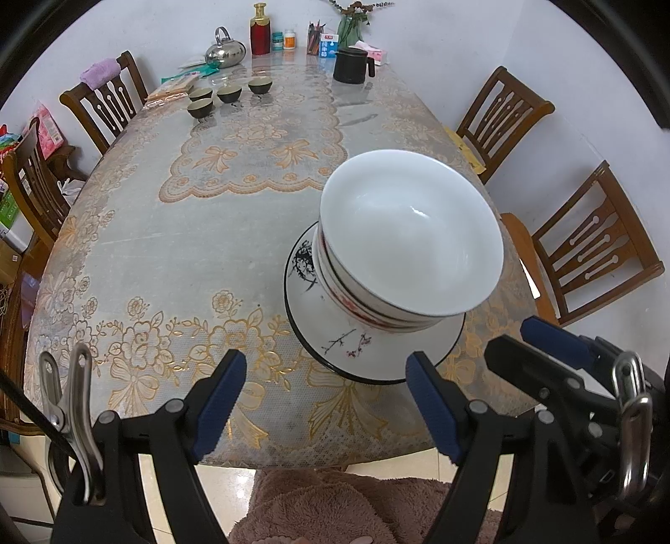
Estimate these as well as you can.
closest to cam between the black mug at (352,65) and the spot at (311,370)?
Between the spot at (311,370) and the black mug at (352,65), the nearer to the camera turns out to be the spot at (311,370).
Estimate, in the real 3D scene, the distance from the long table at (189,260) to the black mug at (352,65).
The long table at (189,260) and the black mug at (352,65) are 64.9 centimeters apart.
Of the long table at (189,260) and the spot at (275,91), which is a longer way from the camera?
Ranking the long table at (189,260) and the spot at (275,91) by depth, the farther comes out as the spot at (275,91).
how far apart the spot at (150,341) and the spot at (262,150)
The actual distance between the spot at (150,341) and the spot at (262,150) is close to 33.5 centimeters.
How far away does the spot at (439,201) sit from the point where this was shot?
The camera is separated from the spot at (439,201) by 17.0 centimeters.
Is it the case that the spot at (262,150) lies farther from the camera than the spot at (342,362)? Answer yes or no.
yes
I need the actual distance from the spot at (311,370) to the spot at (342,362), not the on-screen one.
Going straight from the spot at (311,370) to the spot at (342,362) covers 4.7 centimeters.
